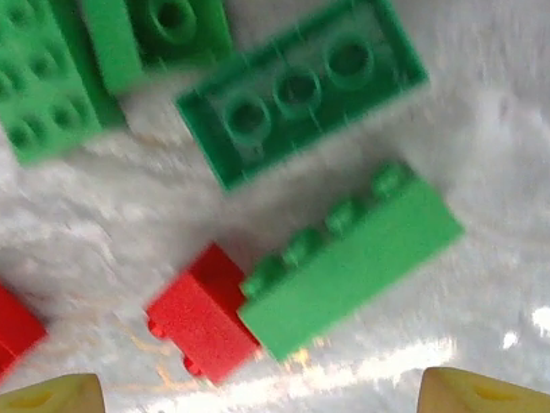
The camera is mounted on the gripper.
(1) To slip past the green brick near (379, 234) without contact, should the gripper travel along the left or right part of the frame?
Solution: left
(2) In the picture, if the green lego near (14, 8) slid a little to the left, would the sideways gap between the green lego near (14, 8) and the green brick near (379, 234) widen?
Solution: yes
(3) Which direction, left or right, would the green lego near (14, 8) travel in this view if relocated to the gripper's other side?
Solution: right
